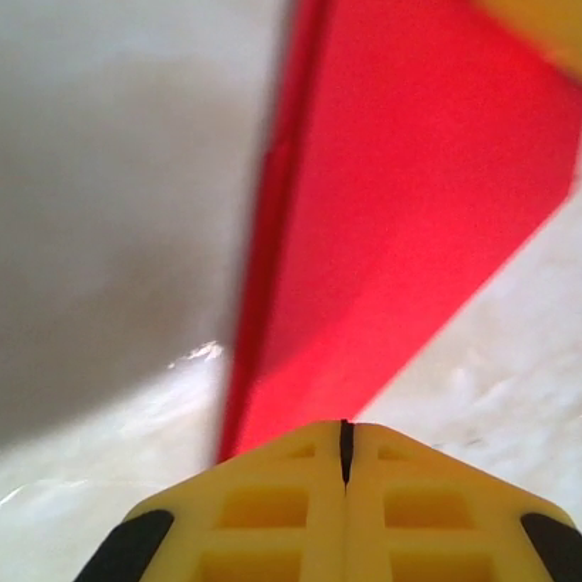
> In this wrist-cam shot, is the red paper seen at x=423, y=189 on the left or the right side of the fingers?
Looks like right.
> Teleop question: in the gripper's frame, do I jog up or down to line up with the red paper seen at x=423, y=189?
The gripper should go up.
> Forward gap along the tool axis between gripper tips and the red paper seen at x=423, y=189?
Roughly 5.1 cm ahead of the tips.
